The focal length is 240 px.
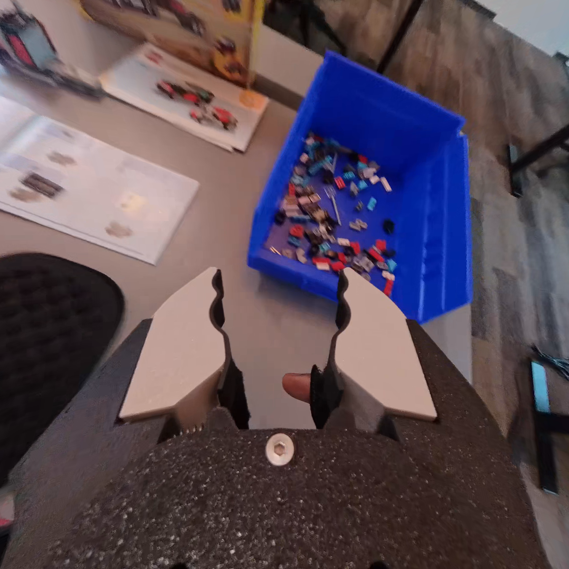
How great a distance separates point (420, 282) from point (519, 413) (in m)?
1.44

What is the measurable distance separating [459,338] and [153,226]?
418 mm

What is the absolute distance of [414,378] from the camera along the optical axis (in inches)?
2.74

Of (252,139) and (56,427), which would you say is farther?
(252,139)

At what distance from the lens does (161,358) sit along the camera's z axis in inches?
2.92

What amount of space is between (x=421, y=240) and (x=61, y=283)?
39.5 centimetres

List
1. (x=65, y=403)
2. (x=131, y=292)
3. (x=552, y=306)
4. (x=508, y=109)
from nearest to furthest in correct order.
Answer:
(x=65, y=403) → (x=131, y=292) → (x=552, y=306) → (x=508, y=109)

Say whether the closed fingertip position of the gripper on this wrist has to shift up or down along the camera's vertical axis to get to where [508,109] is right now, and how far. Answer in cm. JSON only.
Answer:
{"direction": "up", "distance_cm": 161.8}

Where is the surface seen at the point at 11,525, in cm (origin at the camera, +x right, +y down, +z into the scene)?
(-19.5, 17.2, 17.1)

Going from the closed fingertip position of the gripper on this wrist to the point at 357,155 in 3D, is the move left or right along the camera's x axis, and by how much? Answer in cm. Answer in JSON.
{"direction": "right", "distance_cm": 12.6}

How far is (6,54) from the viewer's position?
283mm

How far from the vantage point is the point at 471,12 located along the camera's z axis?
9.491ft

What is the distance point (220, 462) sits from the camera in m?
0.05

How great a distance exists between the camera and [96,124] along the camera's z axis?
30.0 cm

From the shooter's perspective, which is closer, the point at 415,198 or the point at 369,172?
the point at 415,198

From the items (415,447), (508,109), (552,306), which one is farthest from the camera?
(508,109)

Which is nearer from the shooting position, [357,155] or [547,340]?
[357,155]

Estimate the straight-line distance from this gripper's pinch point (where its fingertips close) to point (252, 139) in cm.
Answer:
30.3

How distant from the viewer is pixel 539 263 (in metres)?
1.57

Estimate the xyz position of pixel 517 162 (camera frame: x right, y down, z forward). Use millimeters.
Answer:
(1751, -917, 1796)

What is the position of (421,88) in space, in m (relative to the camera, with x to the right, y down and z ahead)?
(1.128, -1.612, 1.960)

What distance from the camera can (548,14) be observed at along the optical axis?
2761 mm

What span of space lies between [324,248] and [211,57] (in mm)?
341

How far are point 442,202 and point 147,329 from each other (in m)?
0.35

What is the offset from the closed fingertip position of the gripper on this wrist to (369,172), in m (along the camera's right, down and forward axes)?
(0.139, -0.173, 0.240)

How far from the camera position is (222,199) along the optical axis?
1.016ft

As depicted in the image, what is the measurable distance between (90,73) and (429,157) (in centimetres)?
49.8
